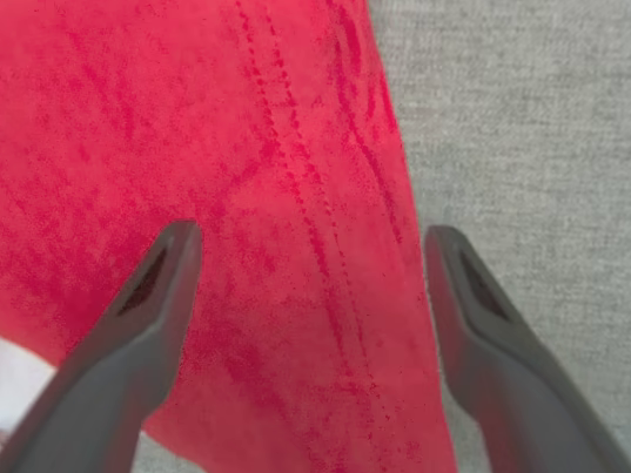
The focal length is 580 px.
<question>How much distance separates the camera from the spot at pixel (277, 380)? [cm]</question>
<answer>The spot at pixel (277, 380) appears at a camera distance of 14.3 cm.</answer>
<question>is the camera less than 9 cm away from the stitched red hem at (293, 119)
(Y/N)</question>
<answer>N</answer>
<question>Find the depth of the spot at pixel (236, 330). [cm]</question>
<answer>The spot at pixel (236, 330) lies at roughly 13.8 cm from the camera.</answer>
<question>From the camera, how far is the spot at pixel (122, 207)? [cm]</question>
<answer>Measured from the camera, the spot at pixel (122, 207) is 13.1 cm away.</answer>
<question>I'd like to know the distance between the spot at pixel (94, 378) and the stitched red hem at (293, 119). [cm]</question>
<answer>The spot at pixel (94, 378) and the stitched red hem at (293, 119) sit about 6.8 cm from each other.</answer>
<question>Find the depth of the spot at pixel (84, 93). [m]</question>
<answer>The distance from the camera to the spot at pixel (84, 93) is 0.125 m.</answer>
